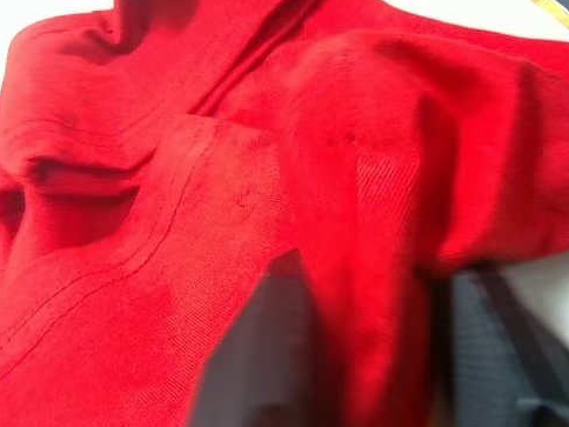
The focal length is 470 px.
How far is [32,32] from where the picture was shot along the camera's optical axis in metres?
0.167

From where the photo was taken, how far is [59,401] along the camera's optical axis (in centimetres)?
10.1

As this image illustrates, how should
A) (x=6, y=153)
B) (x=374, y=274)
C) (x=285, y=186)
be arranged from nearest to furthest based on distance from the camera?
(x=374, y=274) < (x=285, y=186) < (x=6, y=153)

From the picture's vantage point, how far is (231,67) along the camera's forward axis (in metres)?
0.150

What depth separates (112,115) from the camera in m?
0.155

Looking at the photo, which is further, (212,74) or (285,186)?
(212,74)

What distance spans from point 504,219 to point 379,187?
0.071 ft

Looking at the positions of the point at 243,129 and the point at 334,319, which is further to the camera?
the point at 243,129

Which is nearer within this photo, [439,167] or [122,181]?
[439,167]

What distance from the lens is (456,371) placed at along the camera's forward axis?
0.071m

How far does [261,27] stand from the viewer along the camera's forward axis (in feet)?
0.498

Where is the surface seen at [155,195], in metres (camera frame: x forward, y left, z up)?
(0.132, 0.036, 0.005)

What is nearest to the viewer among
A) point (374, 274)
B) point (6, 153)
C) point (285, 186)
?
point (374, 274)

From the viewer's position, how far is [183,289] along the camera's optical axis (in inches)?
4.19

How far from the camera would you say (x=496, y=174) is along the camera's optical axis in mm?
74

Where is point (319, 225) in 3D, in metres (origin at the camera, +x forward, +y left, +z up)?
(0.081, -0.006, -0.002)

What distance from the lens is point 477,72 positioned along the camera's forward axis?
0.081 m

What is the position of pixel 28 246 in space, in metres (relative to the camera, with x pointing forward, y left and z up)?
(0.131, 0.070, -0.009)

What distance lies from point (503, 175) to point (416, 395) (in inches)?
1.53

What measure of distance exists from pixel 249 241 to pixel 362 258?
3.7cm

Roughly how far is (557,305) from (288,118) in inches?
2.57

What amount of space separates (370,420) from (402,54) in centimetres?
6.4

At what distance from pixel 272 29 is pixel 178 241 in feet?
0.261
